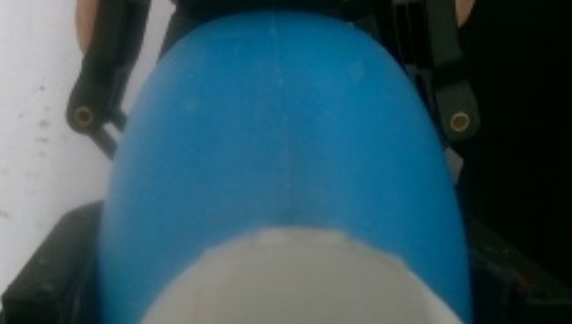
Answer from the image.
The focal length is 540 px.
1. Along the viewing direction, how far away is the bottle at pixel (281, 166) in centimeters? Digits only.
6.5
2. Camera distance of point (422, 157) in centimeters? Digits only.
7.6
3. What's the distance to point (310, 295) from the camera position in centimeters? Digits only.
5.5
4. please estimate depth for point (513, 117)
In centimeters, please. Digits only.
44.2
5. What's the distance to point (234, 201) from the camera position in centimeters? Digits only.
6.3
